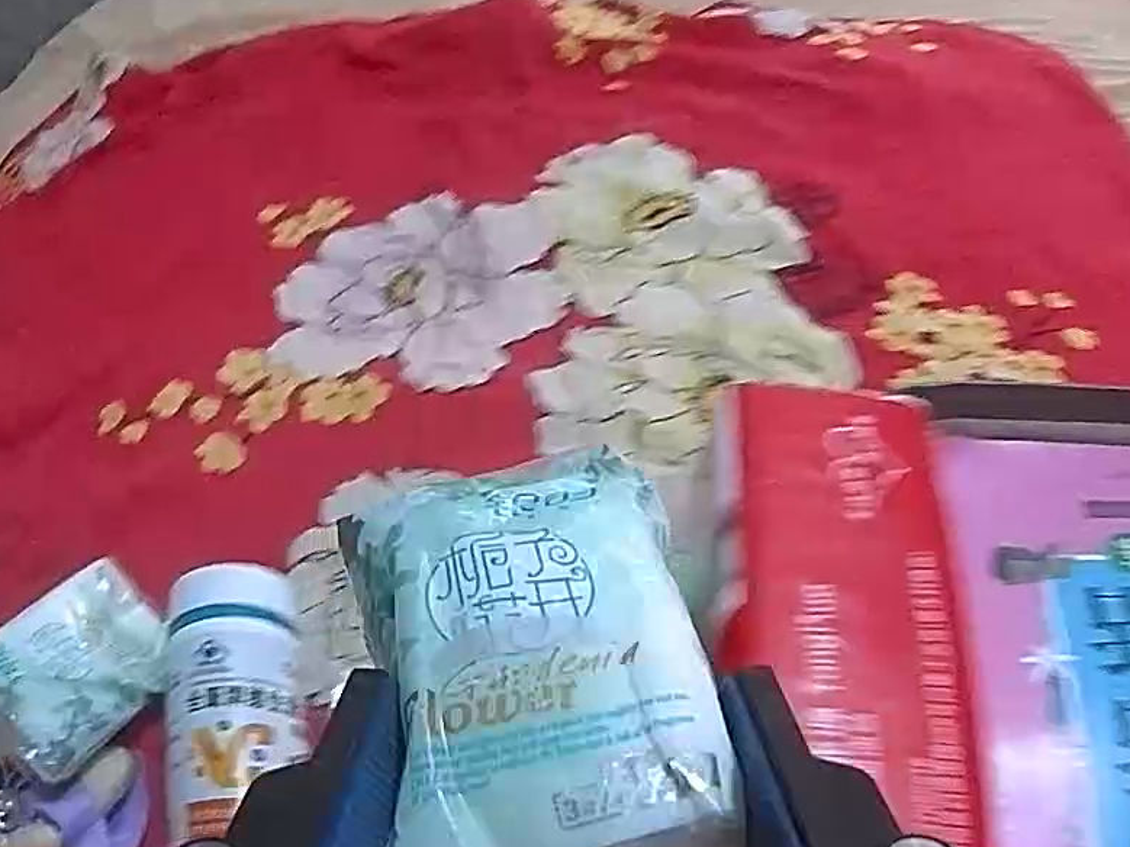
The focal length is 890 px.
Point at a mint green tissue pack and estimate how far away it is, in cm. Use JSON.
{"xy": [570, 791], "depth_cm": 10.1}
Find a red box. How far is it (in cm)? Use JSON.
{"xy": [836, 575], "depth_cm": 22.4}
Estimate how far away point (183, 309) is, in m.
0.46
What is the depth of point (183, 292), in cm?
46.6
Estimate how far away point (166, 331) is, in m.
0.44
